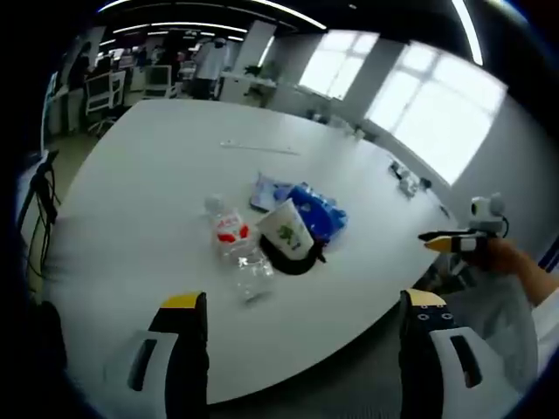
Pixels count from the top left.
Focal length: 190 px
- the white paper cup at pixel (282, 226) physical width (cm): 5.8
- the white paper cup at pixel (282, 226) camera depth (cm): 27.0
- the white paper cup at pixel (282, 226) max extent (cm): 8.8
